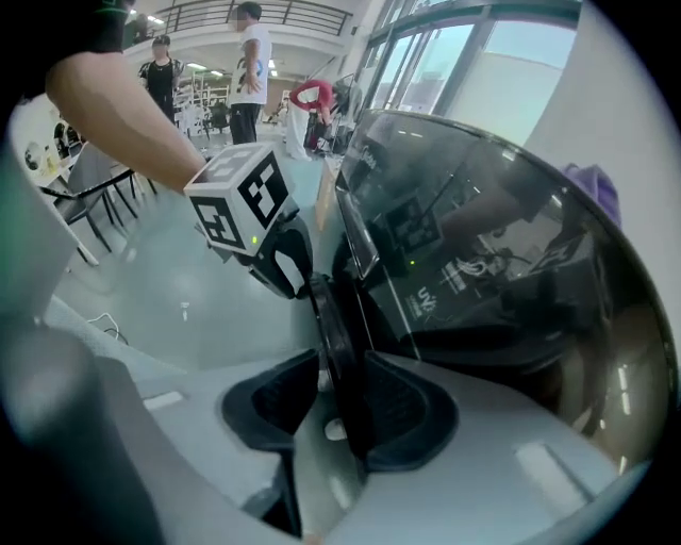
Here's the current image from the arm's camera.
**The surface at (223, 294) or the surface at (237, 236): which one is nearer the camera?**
the surface at (237, 236)

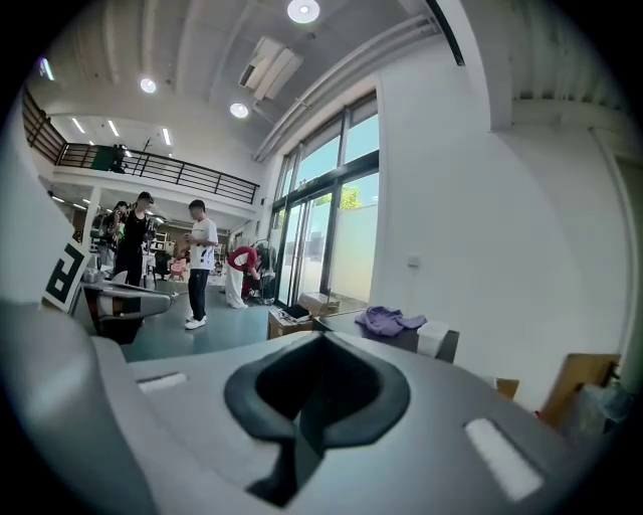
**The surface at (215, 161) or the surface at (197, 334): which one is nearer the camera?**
the surface at (197, 334)

